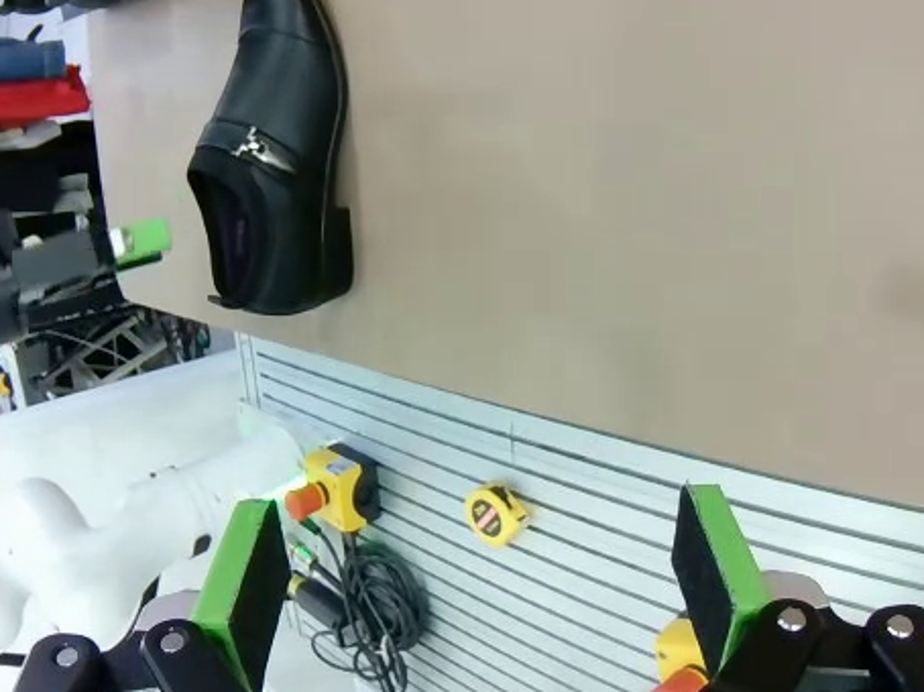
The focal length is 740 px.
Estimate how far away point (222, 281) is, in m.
0.532
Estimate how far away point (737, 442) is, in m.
0.360
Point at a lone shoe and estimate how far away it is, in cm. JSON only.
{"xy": [275, 139], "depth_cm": 48.9}
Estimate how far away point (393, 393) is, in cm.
79.2
